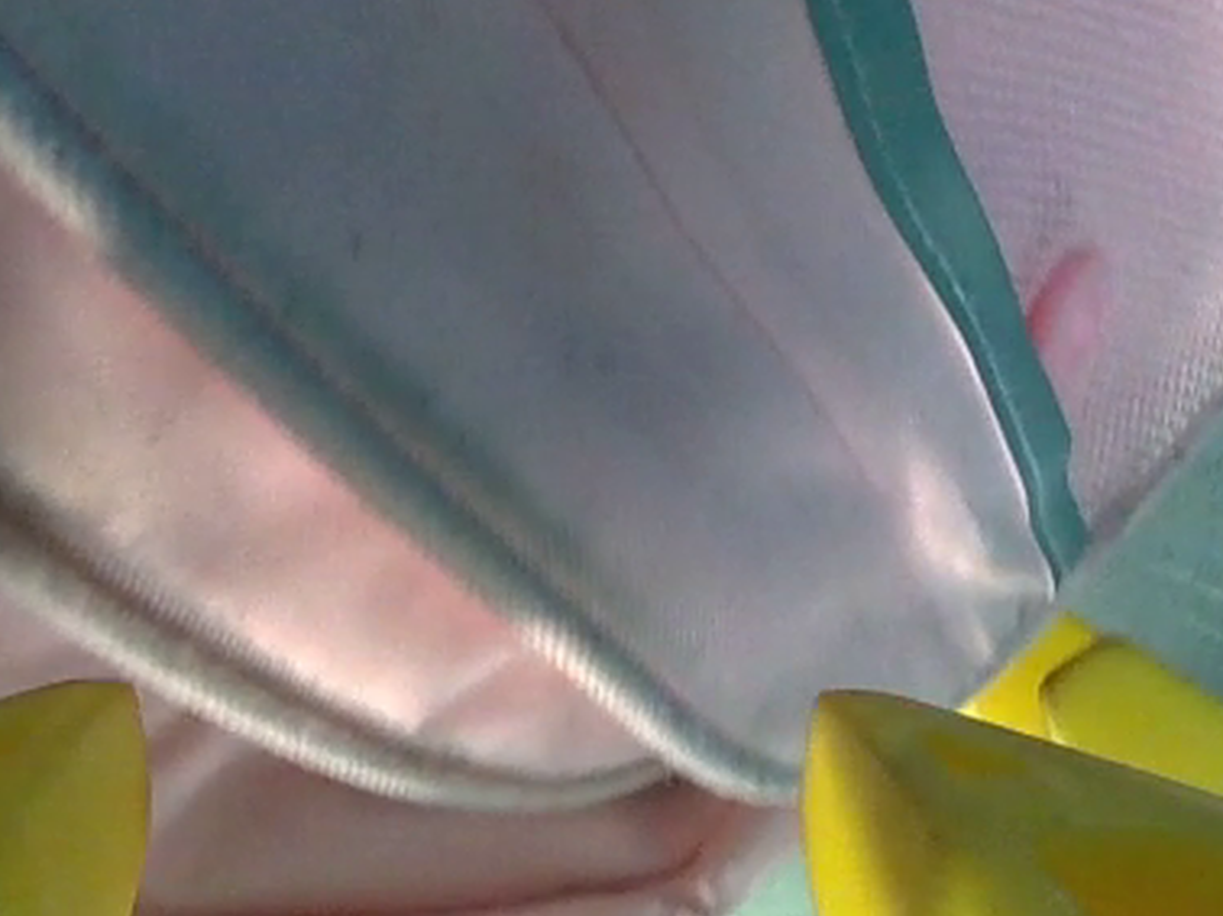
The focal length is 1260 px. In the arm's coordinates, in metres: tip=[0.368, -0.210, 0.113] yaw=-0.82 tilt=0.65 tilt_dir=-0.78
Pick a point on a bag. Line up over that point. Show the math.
Bag: at (338, 134)
Spot straight below the gripper: (278, 556)
Offset right in the picture: about 0.003 m
Offset up in the picture: about 0.043 m
Picture right, in the arm's axes = (cos(yaw), sin(yaw)) = (cos(-0.82), sin(-0.82)) = (0.682, -0.731)
Picture up, in the arm's axes = (-sin(yaw), cos(yaw)) = (0.731, 0.682)
Move = offset right * picture right + offset up * picture up = 0.003 * (0.682, -0.731) + 0.043 * (0.731, 0.682) = (0.033, 0.027) m
New position = tip + move = (0.368, -0.210) + (0.033, 0.027) = (0.401, -0.183) m
Length of the move = sqrt(0.033^2 + 0.027^2) = 0.043 m
Already lined up (within 0.02 m)? 0.043 >= 0.02, so no
